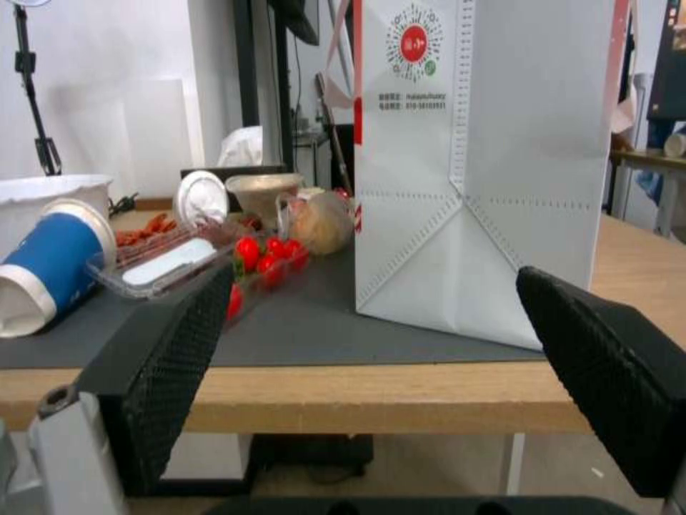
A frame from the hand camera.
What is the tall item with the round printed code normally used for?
Carrying takeaway food or goods
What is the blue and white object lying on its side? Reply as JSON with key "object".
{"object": "paper cup"}
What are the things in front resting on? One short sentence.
They are on a wooden table with a dark grey mat.
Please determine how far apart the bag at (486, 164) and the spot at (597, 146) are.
7.0 centimeters
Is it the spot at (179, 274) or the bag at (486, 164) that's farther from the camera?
the spot at (179, 274)
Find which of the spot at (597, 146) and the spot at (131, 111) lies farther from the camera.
the spot at (131, 111)
